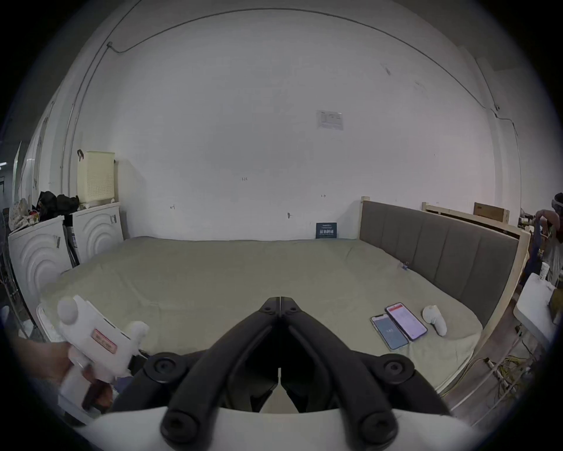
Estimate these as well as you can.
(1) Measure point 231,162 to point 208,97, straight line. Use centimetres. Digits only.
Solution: 63.8
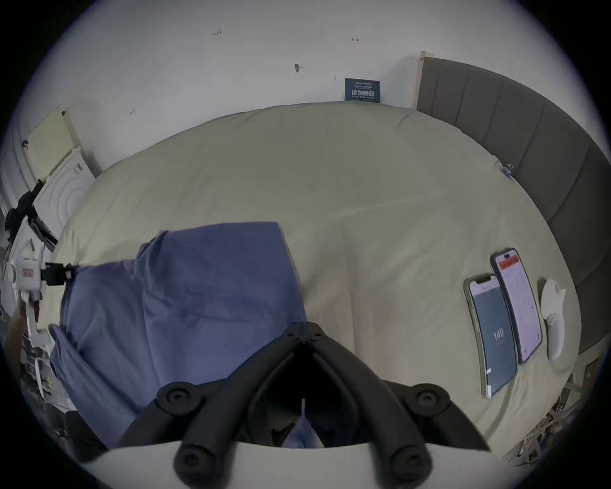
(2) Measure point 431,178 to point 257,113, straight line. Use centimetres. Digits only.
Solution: 68.3
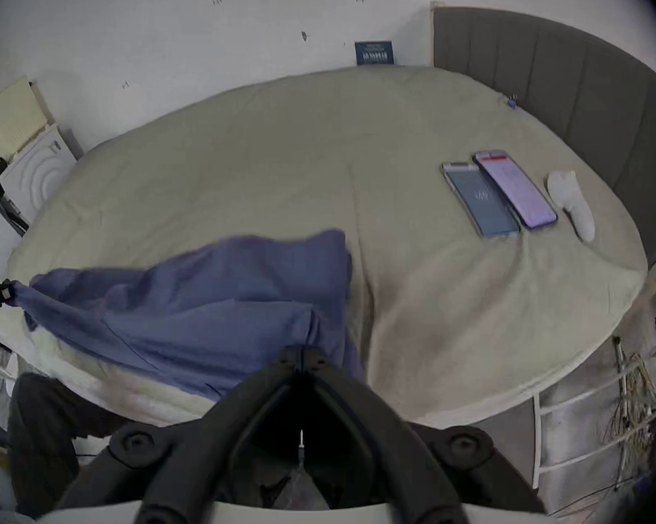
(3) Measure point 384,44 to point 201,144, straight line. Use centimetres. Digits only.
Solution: 96.0
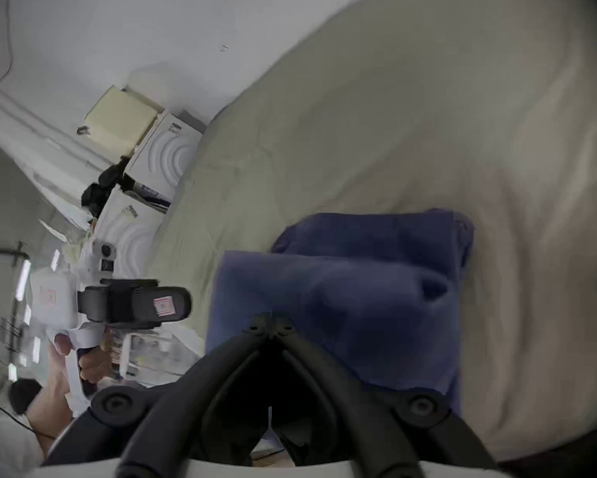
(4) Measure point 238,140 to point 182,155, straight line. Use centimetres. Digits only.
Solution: 92.0
